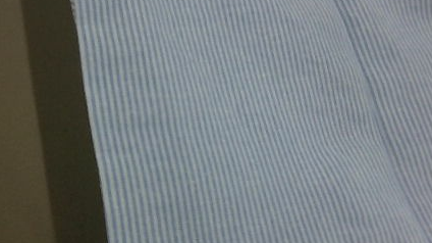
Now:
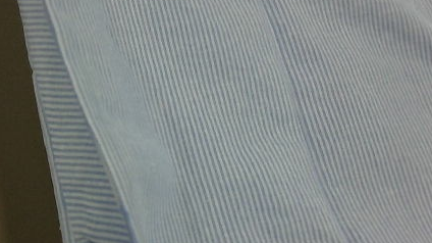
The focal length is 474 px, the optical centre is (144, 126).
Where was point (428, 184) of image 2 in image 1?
out of view
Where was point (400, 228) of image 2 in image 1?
out of view
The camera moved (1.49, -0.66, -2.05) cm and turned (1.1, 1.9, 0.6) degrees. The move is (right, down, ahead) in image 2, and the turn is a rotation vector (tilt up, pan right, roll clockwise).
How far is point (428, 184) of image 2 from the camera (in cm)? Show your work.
Match in image 1: out of view, so can't triangulate
Depth ≈ 22.5 cm
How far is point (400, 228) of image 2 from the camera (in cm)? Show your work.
Match in image 1: out of view, so can't triangulate
Depth ≈ 21.3 cm
